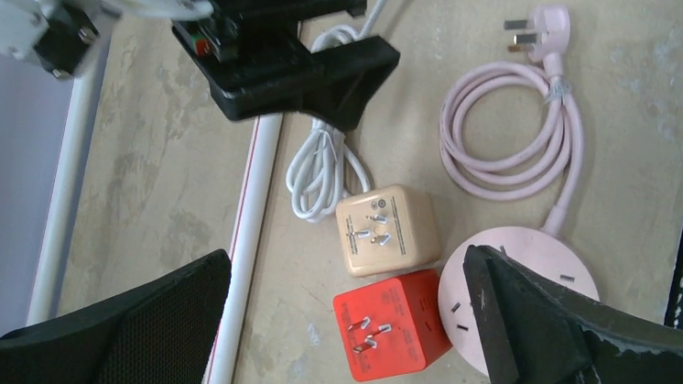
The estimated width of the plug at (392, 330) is seven centimetres.
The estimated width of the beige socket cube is seven centimetres.
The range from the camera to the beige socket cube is twenty-six centimetres.
